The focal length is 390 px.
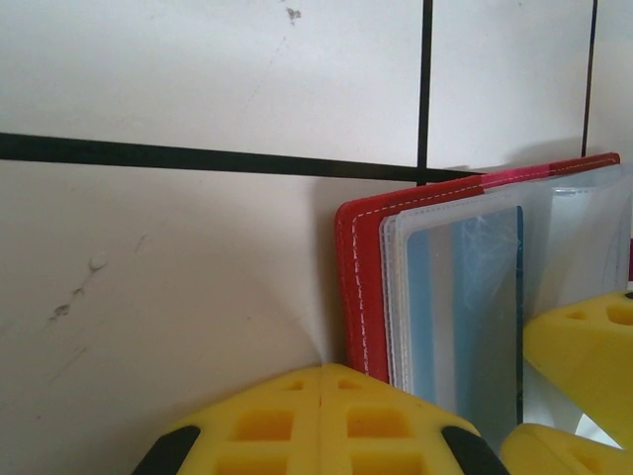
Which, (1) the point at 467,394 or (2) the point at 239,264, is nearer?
(2) the point at 239,264

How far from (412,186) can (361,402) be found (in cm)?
5.9

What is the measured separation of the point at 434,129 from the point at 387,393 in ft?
0.237

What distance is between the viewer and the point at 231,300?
80mm

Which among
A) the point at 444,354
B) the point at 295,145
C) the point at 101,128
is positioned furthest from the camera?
the point at 444,354

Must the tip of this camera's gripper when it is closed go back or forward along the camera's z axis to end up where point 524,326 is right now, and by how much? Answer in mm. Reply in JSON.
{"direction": "forward", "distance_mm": 38}

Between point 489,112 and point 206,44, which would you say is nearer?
point 206,44

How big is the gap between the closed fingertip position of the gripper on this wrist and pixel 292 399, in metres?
0.022

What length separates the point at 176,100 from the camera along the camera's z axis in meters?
0.070

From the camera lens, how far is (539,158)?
14.2 cm

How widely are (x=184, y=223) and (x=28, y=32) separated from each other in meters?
0.036

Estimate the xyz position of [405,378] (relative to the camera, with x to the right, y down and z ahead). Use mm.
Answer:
(23, 35, 99)

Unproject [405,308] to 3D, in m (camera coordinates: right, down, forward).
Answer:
(0.022, 0.017, 0.097)

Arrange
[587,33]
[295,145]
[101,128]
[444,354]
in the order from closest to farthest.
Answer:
1. [101,128]
2. [295,145]
3. [444,354]
4. [587,33]

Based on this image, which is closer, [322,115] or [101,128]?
[101,128]

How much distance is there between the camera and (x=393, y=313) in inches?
3.70

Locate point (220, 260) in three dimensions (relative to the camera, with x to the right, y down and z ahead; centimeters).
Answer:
(-1.9, 0.4, 7.7)

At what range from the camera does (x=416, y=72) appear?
103 mm

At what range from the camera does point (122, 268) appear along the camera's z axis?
0.068m

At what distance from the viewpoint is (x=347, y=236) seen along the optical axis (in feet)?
0.282

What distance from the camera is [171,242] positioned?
0.236ft

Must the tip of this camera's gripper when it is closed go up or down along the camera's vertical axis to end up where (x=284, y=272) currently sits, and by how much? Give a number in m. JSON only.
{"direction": "up", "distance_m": 0.027}

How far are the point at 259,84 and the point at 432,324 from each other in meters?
0.073

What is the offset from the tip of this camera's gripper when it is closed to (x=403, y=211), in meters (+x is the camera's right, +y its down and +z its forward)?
(0.020, -0.041, 0.001)

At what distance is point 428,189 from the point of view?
0.339 ft

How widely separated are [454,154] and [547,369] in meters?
0.079
